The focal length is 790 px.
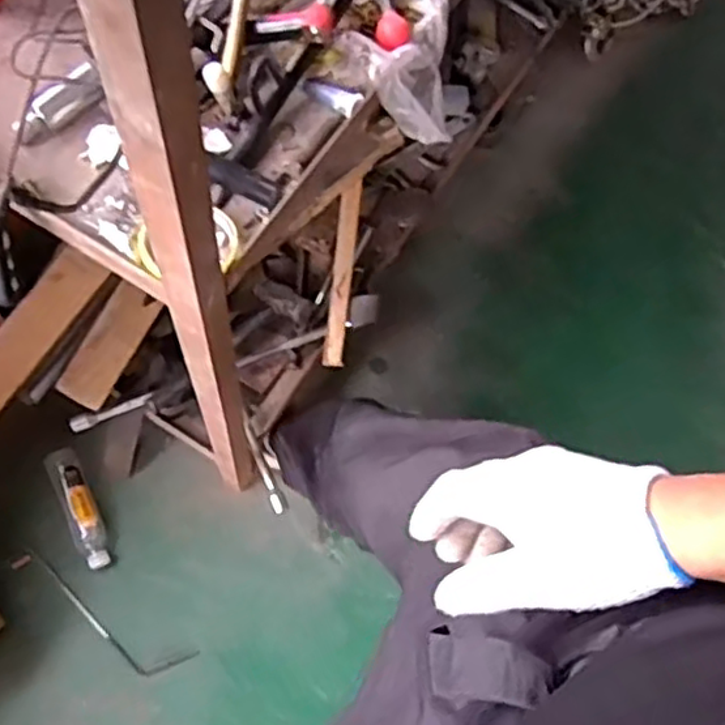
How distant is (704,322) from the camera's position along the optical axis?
156.0 cm

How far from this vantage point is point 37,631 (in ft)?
4.24

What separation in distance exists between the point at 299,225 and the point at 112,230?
26.31 inches

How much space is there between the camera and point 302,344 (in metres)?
1.37

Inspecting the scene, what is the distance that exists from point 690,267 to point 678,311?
0.11m

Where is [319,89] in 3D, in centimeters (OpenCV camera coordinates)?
(-4.5, -28.4, 82.0)

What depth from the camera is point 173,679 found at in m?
1.27

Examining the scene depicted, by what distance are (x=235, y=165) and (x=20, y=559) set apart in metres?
0.88

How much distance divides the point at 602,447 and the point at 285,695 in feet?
2.47

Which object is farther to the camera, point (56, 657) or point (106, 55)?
point (56, 657)

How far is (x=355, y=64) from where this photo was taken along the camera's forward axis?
815 millimetres

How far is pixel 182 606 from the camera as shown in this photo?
4.343 ft

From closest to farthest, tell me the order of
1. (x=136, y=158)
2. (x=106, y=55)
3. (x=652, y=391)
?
(x=106, y=55)
(x=136, y=158)
(x=652, y=391)

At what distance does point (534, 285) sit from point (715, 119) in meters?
0.63

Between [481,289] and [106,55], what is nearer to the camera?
[106,55]

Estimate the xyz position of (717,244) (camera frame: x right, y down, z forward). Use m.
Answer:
(0.741, -0.245, 1.639)

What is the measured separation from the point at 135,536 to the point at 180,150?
989mm

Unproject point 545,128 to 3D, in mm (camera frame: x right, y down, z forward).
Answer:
(394, -503, 1693)

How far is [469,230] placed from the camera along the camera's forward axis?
5.088 ft

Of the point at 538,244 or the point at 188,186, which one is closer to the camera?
the point at 188,186

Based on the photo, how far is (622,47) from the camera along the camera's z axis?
5.801 ft

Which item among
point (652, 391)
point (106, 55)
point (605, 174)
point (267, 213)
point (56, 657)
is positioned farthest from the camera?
point (605, 174)

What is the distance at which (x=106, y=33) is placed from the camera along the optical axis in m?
0.41
